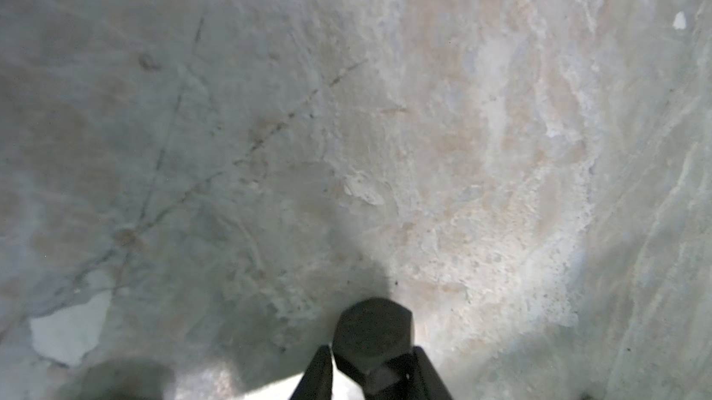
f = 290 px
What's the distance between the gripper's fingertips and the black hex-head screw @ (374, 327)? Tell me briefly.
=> 14 millimeters.
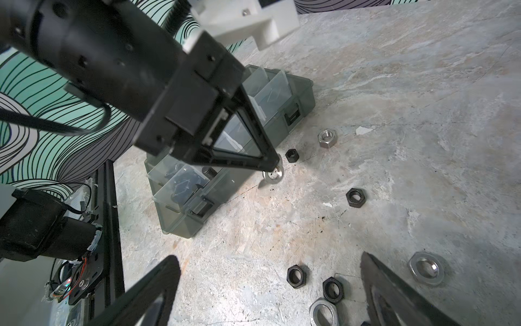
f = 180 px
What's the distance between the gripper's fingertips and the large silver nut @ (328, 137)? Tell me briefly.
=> 209 millimeters.
